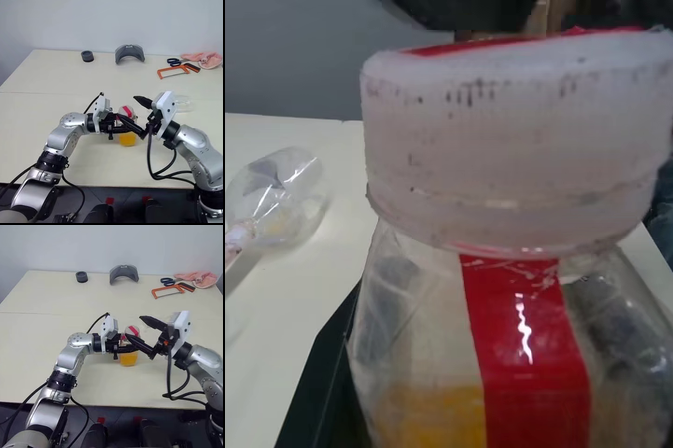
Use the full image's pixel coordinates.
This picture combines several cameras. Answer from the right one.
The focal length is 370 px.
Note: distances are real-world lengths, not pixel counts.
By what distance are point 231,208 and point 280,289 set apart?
2.84 inches

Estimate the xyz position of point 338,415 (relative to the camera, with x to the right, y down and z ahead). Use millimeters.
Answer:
(-18, 31, 57)

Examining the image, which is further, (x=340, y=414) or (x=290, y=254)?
(x=290, y=254)

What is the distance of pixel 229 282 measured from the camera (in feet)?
0.870

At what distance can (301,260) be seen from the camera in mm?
293

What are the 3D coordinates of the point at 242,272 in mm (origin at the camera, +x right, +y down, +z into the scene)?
(-159, 38, 276)

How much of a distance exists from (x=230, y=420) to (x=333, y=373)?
0.167 metres

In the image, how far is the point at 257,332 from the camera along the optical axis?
23.0 cm

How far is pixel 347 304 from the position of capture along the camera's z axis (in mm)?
73

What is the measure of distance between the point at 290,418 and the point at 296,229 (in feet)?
0.870

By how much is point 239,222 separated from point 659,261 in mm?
353

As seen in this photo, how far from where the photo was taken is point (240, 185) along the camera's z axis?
0.279m

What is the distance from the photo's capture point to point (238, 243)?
0.823 feet

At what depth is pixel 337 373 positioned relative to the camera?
0.062 metres

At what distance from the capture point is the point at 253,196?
27.8 cm

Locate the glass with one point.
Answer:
[237, 238]

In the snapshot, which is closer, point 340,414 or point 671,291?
point 340,414
